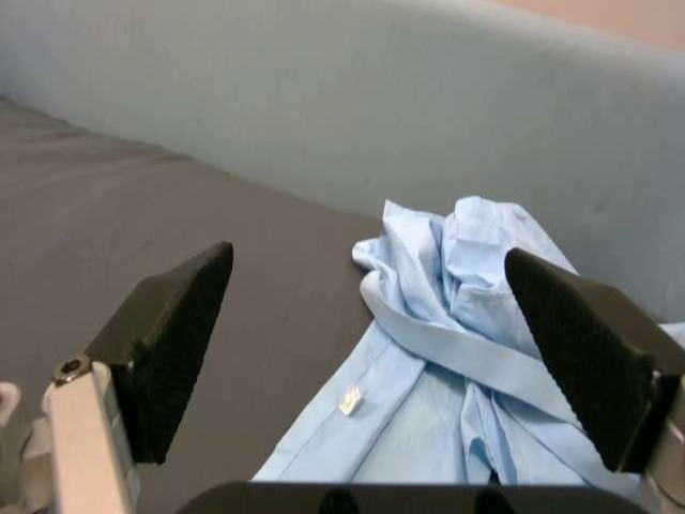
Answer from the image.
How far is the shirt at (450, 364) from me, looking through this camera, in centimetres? The depth is 40.5cm.
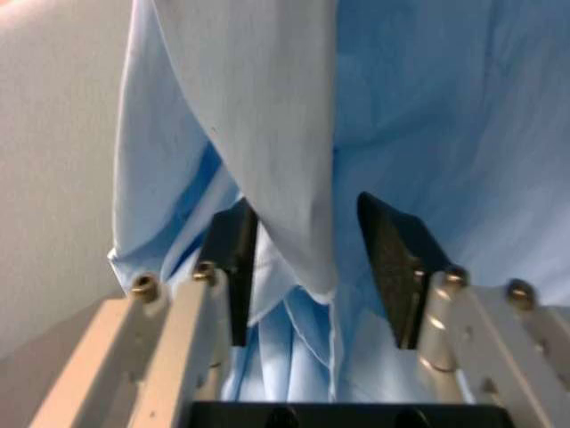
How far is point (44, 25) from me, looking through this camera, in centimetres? The depth is 42.3cm.
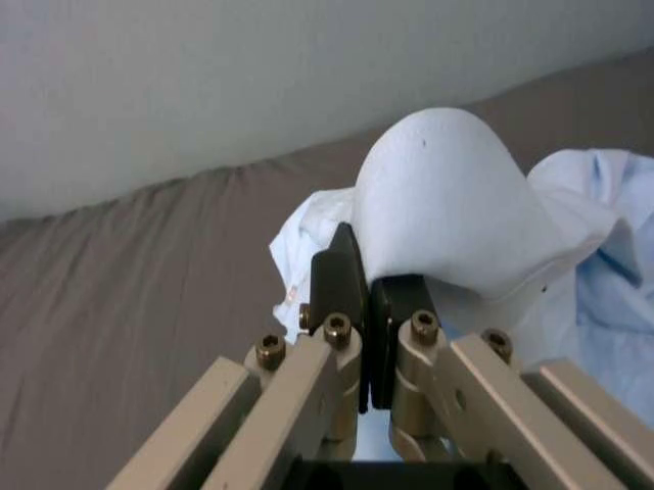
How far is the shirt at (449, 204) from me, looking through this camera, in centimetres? The depth is 12.2cm.
